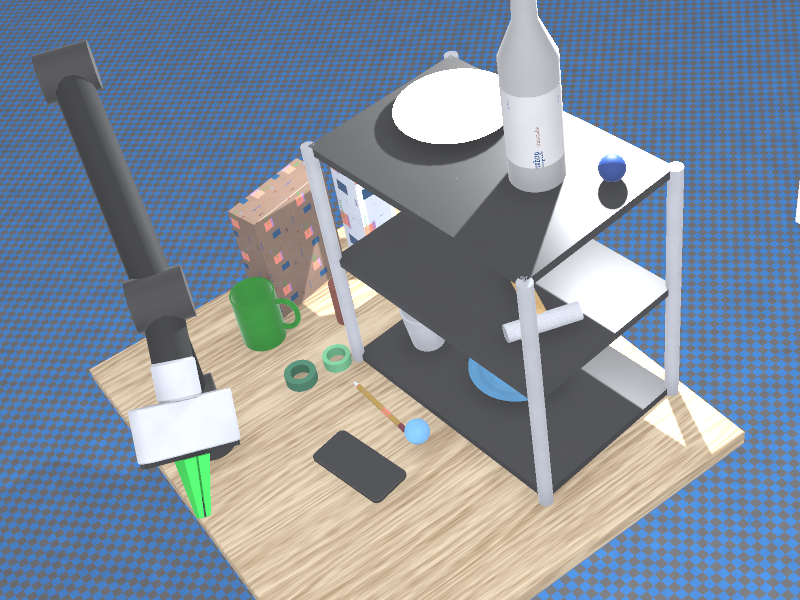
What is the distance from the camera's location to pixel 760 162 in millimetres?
3656

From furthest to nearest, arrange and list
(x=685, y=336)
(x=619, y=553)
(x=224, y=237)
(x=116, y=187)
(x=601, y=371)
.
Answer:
(x=224, y=237), (x=685, y=336), (x=619, y=553), (x=601, y=371), (x=116, y=187)

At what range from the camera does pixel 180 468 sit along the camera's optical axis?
1.379 metres

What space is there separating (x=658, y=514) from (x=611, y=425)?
1071mm

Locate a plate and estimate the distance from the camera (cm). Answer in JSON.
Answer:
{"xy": [450, 106], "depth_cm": 174.4}

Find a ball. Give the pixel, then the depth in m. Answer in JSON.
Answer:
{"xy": [612, 168], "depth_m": 1.558}

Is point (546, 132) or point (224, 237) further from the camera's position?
point (224, 237)

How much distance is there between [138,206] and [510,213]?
0.471 m

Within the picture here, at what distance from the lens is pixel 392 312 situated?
210.5cm

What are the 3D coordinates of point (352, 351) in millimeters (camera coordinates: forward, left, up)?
(2019, 78, -85)

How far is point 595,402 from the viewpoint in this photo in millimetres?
1883

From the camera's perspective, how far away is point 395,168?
1.668 metres

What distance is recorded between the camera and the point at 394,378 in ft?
6.487

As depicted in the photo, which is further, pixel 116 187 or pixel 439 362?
pixel 439 362

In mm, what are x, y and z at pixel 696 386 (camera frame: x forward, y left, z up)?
(3087, -746, -218)

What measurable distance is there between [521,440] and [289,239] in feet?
1.728

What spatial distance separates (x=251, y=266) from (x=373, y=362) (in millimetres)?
272

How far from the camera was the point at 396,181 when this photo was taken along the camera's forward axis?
1.648 metres

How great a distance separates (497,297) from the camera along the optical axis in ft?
5.805
